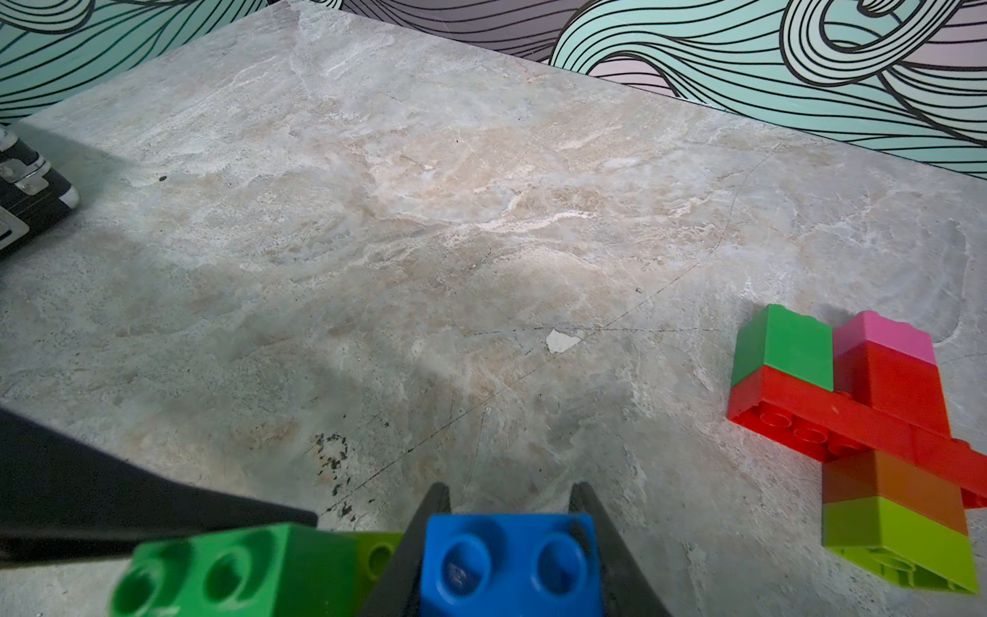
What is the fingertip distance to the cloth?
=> not in the image
